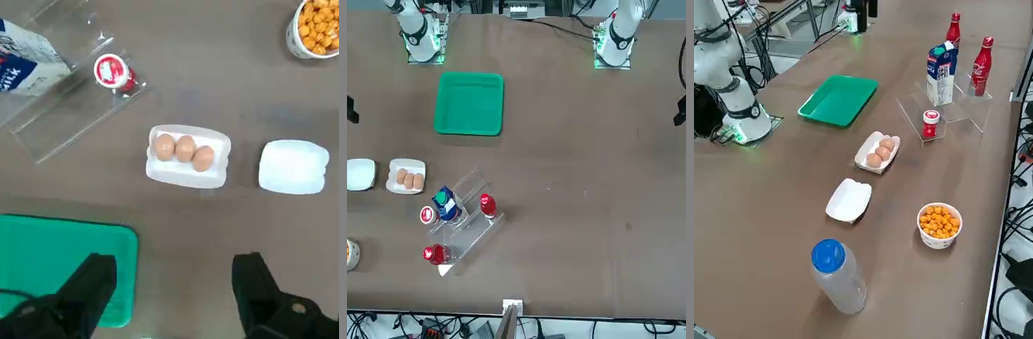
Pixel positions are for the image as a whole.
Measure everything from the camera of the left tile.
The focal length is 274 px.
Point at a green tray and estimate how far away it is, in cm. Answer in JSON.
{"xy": [50, 260], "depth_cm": 63.7}
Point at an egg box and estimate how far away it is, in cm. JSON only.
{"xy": [188, 157], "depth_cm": 57.3}
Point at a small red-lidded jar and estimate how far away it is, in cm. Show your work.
Location: (112, 71)
Endpoints: (98, 83), (126, 65)
Span in the image = sqrt((126 - 98)**2 + (83 - 65)**2) = 33 px
Actual span ~ 5.4 cm
Distance = focal length * actual span / span in the image = 274 * 5.4 / 33 = 44.8 cm
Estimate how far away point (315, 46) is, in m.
0.50
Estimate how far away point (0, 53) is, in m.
0.33
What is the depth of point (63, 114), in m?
0.58
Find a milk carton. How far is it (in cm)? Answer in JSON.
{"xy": [7, 56], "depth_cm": 33.2}
